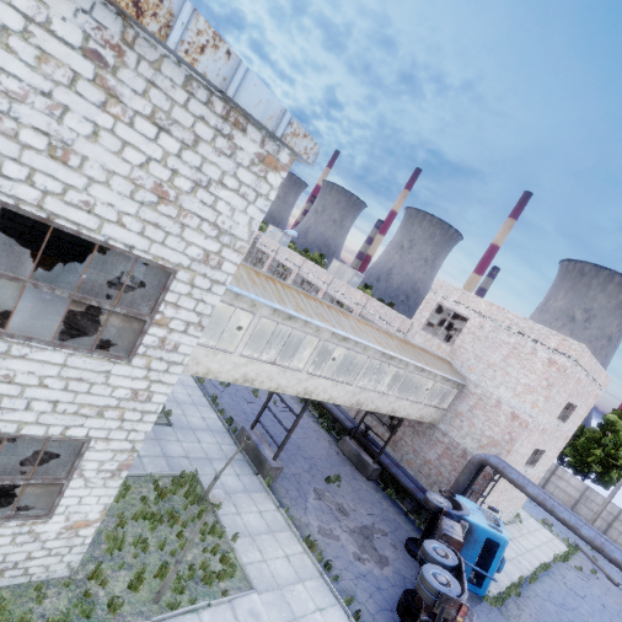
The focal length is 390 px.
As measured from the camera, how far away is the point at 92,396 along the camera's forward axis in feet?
25.4

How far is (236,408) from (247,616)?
476 inches

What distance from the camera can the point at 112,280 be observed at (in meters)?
12.9

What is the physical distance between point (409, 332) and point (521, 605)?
15.7 m

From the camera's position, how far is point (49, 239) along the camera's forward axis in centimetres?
1426

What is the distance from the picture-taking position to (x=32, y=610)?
803 cm

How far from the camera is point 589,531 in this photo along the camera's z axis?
1617 centimetres

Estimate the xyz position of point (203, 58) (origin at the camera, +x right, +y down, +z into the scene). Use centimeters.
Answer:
(-165, -387, 615)

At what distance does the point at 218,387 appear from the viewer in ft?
76.2

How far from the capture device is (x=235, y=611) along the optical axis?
415 inches

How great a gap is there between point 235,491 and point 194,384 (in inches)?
325

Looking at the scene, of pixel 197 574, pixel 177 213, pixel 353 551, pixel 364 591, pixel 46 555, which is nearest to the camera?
pixel 177 213

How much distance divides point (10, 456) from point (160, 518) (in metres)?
4.57

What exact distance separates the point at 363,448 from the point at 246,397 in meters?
8.91

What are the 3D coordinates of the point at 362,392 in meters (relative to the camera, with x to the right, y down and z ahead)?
(2.32, 3.72, 17.68)

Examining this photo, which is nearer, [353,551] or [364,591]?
[364,591]

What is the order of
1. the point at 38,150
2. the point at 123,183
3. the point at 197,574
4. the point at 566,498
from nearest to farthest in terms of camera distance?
the point at 38,150, the point at 123,183, the point at 197,574, the point at 566,498

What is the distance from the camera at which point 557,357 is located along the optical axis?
20723 mm

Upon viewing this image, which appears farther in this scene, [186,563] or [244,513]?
[244,513]

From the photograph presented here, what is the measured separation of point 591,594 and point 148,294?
31633mm

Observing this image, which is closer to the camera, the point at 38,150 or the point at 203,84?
the point at 38,150

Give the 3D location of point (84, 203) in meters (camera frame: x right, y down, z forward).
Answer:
(-3.60, -1.70, 6.31)

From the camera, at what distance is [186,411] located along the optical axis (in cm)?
1903
